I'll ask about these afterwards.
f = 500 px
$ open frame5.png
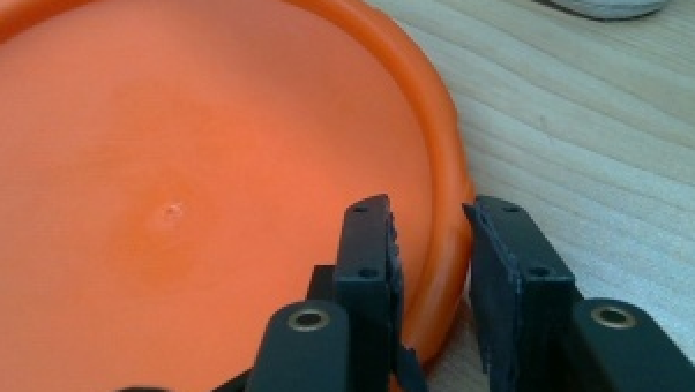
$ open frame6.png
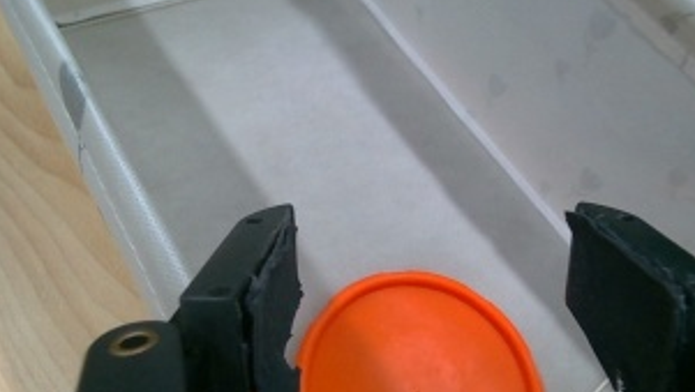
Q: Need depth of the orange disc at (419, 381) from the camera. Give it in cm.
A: ~28.4 cm
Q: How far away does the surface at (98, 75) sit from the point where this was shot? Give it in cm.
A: ~39.3 cm
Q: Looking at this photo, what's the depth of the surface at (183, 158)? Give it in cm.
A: ~36.7 cm
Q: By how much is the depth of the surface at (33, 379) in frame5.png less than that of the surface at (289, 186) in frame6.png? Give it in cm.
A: 26.5 cm
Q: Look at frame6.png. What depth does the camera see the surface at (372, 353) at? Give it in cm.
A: ~29.0 cm
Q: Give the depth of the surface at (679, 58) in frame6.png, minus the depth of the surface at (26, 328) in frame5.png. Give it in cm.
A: 14.9 cm
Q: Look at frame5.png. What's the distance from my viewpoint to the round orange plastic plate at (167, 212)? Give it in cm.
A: ~12.1 cm
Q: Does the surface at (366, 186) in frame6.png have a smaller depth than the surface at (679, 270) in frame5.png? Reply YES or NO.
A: NO
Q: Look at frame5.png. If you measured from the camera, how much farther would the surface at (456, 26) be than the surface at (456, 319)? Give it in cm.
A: ~6.2 cm
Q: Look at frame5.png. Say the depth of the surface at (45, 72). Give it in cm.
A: ~15.4 cm
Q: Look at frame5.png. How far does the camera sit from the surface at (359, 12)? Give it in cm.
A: ~13.4 cm
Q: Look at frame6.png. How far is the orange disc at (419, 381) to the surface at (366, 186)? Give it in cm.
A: ~14.7 cm
